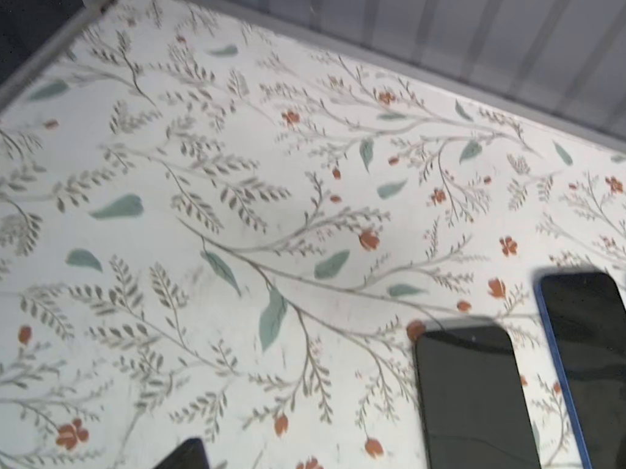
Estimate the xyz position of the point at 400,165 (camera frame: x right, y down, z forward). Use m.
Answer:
(0.077, -0.056, 0.348)

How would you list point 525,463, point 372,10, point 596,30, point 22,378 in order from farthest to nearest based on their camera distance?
point 372,10 > point 596,30 > point 22,378 > point 525,463

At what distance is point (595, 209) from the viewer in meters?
0.333

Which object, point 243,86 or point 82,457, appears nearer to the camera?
point 82,457

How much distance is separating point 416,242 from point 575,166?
0.190 meters

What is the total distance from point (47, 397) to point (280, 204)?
169 millimetres

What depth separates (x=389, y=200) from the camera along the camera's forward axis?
33.1 cm

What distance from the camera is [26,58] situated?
1.426ft

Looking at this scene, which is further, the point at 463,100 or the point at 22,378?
the point at 463,100

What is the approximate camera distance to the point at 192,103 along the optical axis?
0.369 m

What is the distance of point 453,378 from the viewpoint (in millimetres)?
260

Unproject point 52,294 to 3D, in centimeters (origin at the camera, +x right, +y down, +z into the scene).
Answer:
(-15.2, 3.3, 29.3)

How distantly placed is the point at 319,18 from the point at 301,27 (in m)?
0.022

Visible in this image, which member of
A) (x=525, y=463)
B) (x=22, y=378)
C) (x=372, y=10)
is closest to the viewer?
(x=525, y=463)

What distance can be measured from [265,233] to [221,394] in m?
0.105

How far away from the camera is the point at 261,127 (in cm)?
36.0

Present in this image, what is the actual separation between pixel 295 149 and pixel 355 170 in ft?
0.168

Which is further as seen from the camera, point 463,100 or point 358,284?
point 463,100

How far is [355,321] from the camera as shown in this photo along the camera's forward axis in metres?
0.285

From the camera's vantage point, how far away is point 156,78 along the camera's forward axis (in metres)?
0.379

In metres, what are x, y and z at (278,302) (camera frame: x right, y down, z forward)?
(-0.020, 0.043, 0.291)

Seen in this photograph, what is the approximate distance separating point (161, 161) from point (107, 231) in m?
0.061

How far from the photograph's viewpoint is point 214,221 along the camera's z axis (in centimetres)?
31.9
